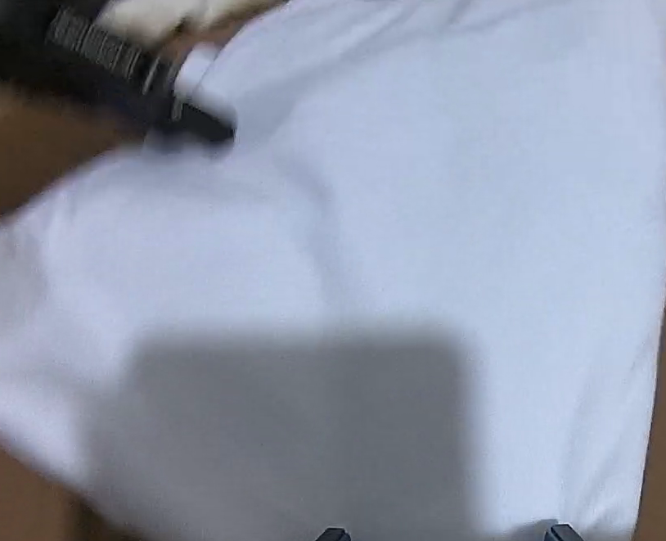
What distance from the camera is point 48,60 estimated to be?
0.197 meters

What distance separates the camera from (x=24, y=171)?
12.27 inches

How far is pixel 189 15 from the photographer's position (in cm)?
40.4

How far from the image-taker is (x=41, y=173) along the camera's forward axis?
30.5 cm

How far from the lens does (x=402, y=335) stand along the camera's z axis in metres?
0.168

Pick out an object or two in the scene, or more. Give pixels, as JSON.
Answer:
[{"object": "garment", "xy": [334, 235]}]

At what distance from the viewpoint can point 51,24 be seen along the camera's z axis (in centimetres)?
19.2
